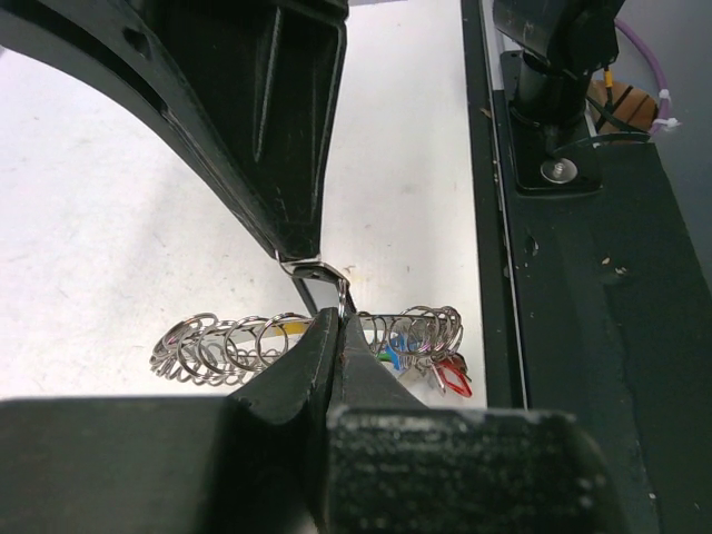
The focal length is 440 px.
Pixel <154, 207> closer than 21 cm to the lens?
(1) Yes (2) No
2
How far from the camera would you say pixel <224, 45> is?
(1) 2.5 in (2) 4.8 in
2
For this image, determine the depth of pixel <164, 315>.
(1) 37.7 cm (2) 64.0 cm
1
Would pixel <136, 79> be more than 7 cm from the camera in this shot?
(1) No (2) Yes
2
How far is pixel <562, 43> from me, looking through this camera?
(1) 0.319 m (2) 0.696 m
1
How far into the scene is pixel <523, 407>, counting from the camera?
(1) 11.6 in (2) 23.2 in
1
